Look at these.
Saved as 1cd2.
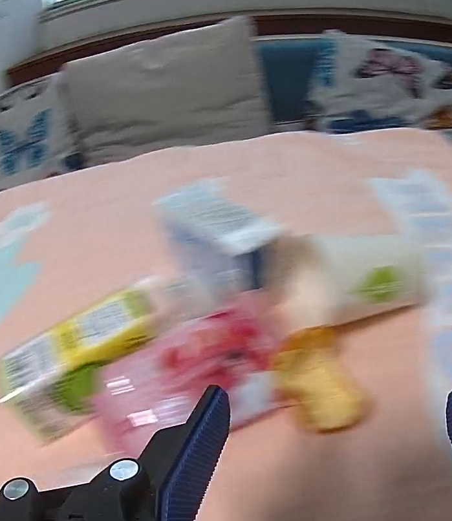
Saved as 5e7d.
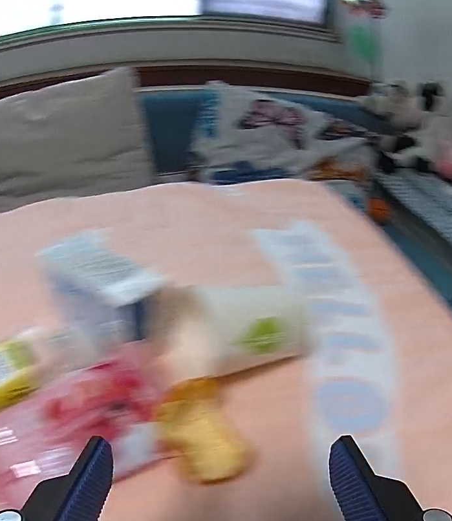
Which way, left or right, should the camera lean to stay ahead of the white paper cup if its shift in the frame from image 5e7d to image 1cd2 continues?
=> right
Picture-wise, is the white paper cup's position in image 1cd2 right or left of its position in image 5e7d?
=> right
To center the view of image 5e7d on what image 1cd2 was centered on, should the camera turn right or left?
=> left
